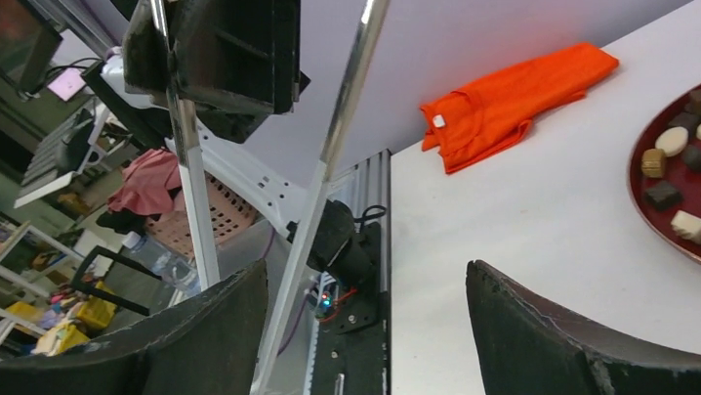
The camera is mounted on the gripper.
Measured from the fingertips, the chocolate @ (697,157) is 448 mm away.
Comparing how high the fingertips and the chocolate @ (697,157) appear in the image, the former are lower.
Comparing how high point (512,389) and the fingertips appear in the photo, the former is lower.
